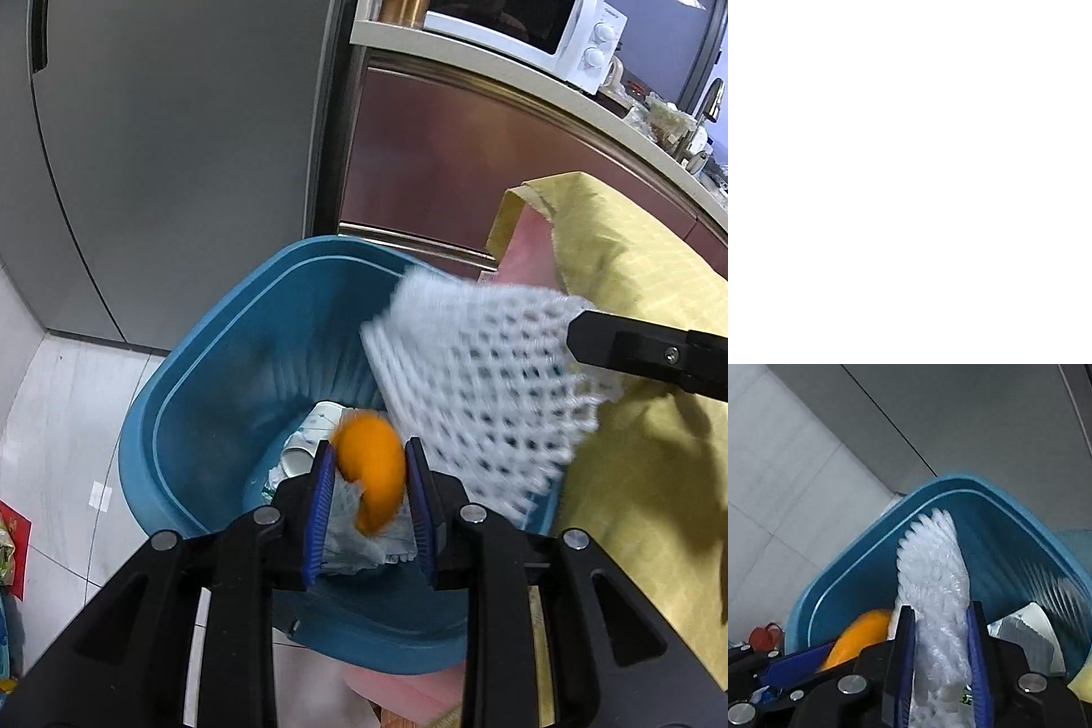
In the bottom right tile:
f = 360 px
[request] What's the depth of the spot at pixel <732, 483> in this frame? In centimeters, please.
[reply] 106.5 centimeters.
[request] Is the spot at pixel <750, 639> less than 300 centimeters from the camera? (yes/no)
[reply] Yes.
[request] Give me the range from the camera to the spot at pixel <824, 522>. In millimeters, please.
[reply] 1311 millimeters.
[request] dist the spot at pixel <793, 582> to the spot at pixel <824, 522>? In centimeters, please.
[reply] 25.5 centimeters.
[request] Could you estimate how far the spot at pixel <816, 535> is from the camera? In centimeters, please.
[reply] 130.7 centimeters.
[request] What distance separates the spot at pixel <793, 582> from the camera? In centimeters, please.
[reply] 130.7 centimeters.
